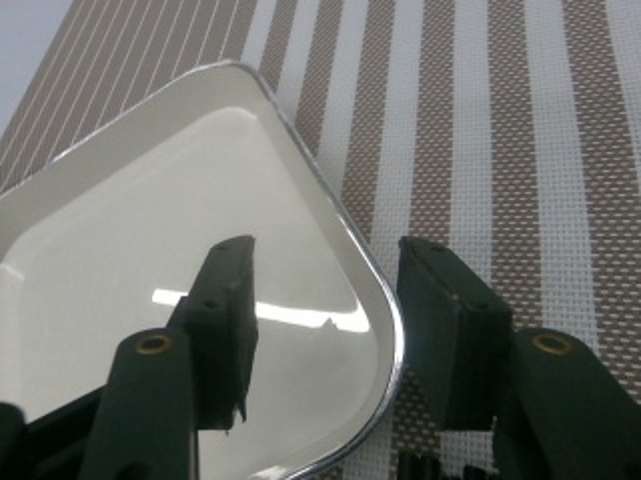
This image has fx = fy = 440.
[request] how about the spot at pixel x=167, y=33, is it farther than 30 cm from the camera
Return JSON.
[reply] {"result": false}
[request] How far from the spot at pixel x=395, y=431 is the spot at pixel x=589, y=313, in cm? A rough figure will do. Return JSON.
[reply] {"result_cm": 5}
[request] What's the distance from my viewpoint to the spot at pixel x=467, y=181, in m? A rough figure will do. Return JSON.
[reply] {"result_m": 0.13}
